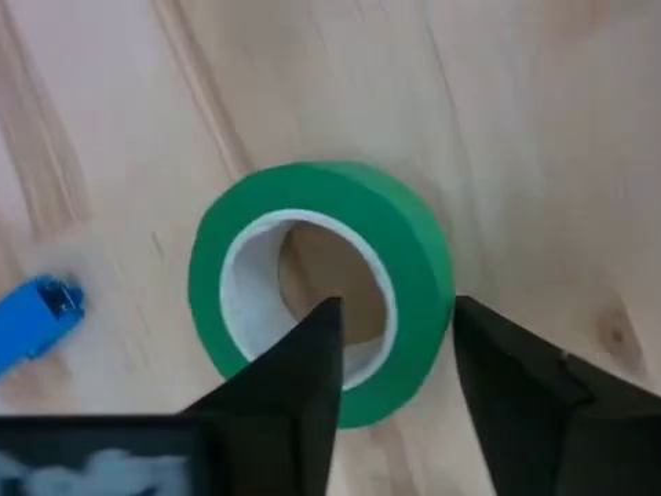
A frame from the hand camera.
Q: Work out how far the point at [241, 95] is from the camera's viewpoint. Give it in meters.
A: 0.123
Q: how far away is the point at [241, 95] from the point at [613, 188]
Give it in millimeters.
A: 95
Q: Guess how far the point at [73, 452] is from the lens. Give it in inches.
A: 1.4
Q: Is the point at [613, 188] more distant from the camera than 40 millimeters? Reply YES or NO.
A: YES
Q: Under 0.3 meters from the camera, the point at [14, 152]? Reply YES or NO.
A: YES
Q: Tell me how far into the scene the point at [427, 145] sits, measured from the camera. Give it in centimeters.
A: 10.7
